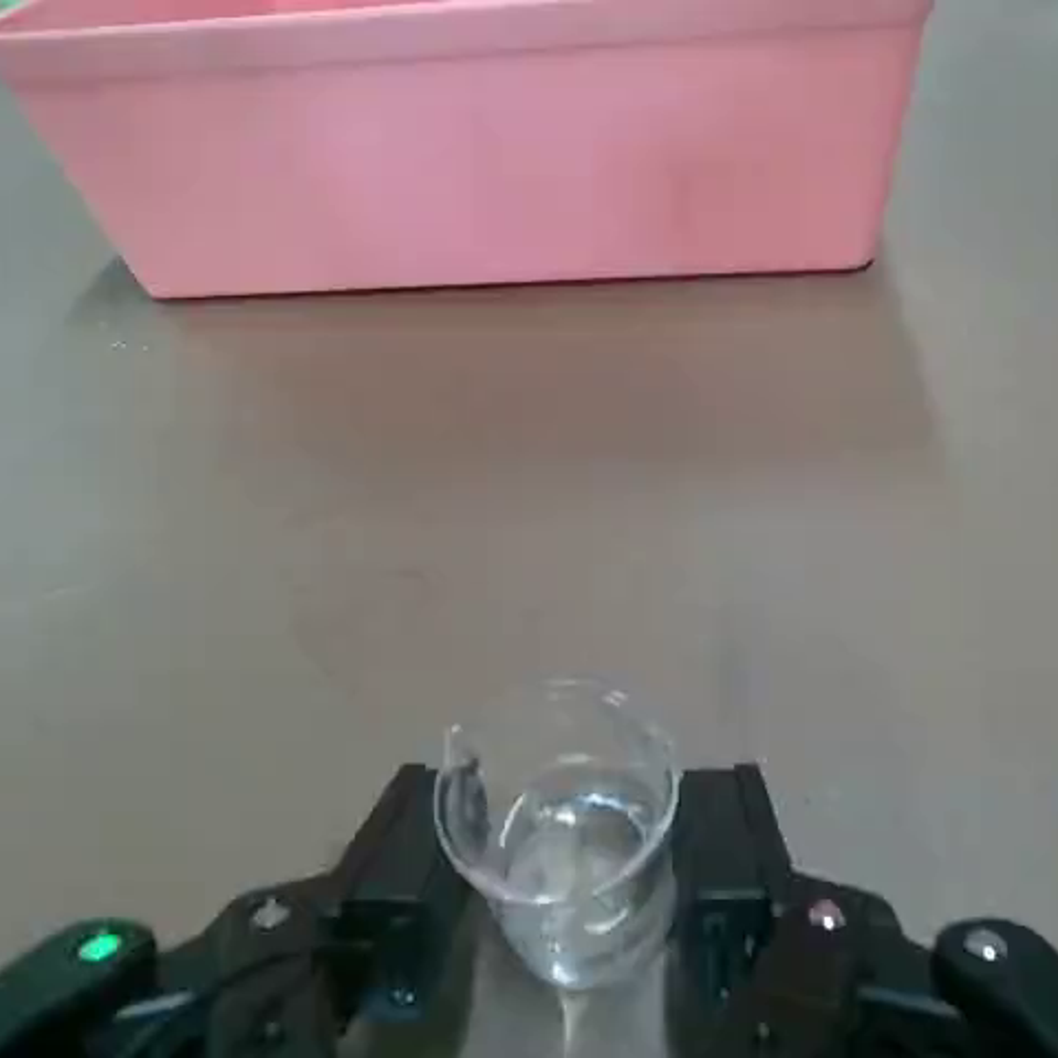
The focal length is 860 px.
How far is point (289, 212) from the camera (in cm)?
31.7
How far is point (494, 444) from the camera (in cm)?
27.1
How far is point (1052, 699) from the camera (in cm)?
19.2
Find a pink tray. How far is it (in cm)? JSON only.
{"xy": [254, 144], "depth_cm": 29.6}
